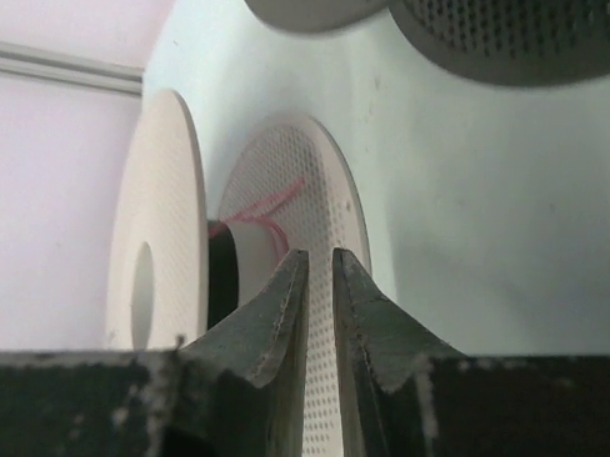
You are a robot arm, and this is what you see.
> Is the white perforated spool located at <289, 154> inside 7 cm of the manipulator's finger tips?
nope
